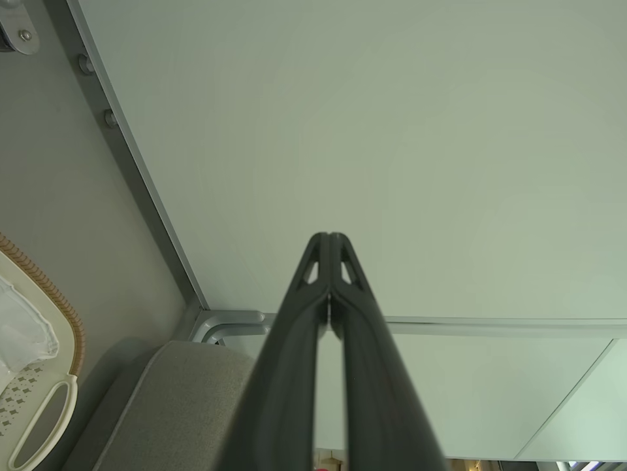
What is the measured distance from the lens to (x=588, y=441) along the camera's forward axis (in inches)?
42.78

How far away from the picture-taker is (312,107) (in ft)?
1.747

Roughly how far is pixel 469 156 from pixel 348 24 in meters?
0.298

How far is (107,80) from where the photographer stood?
21.18 inches

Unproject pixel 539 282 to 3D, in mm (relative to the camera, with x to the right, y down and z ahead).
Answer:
(516, 109, 711)

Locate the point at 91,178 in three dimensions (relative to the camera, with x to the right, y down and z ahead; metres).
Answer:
(-0.421, -0.107, 0.600)

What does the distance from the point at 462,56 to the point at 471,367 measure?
2.727 ft

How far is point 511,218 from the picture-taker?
24.21 inches

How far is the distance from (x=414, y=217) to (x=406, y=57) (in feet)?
0.977

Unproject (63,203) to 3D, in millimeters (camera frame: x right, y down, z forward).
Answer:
(-430, -55, 542)

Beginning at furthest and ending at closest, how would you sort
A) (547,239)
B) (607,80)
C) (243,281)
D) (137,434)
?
(243,281) > (547,239) > (137,434) > (607,80)

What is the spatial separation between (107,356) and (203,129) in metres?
0.487

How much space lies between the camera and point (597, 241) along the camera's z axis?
61.9 cm

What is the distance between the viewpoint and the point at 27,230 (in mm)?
479

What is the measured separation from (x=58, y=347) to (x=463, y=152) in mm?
673

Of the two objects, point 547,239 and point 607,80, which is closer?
point 607,80

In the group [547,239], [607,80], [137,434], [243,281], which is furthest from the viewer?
[243,281]

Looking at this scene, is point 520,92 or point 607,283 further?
point 607,283

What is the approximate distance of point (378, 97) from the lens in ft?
1.673

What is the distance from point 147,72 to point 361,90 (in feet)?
1.181

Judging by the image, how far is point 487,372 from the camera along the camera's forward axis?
3.026ft

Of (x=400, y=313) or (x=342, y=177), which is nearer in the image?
(x=342, y=177)

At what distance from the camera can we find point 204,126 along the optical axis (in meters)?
0.573
